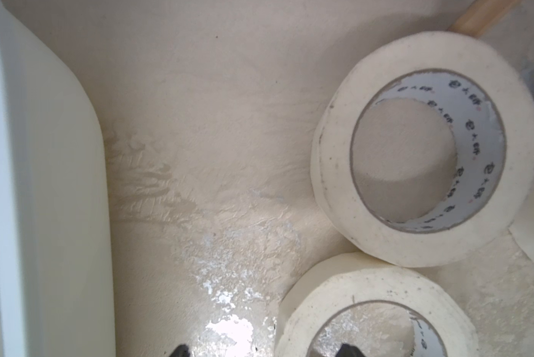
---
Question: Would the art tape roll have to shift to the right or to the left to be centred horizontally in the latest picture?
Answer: Left

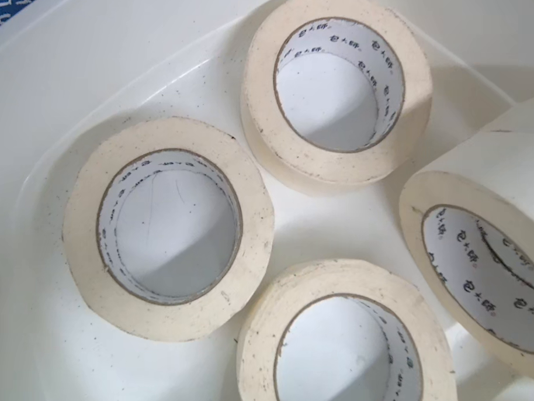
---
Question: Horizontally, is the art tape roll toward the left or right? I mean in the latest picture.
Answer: Left

